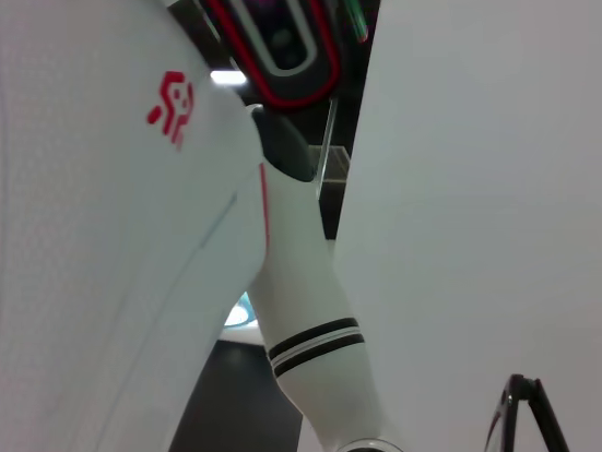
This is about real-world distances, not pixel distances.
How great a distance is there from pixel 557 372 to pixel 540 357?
0.074 feet

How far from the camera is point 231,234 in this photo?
1.206 feet

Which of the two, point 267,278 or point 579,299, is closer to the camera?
point 267,278

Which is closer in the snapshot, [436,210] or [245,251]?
[245,251]

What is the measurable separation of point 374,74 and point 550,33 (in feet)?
0.725

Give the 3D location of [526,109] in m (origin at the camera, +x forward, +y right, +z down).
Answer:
(0.795, 0.270, -0.140)

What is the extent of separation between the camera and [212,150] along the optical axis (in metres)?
0.329

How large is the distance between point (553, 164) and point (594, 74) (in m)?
0.125

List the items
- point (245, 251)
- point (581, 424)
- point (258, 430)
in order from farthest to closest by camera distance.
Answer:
point (258, 430) > point (581, 424) > point (245, 251)

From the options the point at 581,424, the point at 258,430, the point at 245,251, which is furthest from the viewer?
the point at 258,430

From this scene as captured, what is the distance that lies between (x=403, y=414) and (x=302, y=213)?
13.46 inches

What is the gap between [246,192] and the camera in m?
0.376

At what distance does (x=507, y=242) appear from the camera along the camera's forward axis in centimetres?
74.5

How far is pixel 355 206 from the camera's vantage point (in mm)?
805

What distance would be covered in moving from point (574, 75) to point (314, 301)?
0.516 m

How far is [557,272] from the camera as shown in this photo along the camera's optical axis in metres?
0.721

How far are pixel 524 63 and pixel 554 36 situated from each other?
5.0 cm

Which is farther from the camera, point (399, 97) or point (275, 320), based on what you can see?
point (399, 97)

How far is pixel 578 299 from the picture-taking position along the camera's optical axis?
70.6 centimetres

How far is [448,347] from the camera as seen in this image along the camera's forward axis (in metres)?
0.723

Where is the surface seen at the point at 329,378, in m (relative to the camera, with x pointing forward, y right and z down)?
(0.442, 0.019, 0.102)

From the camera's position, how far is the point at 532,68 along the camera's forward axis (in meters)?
0.811

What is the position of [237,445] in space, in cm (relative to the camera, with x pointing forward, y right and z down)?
(342.4, -32.6, 113.8)
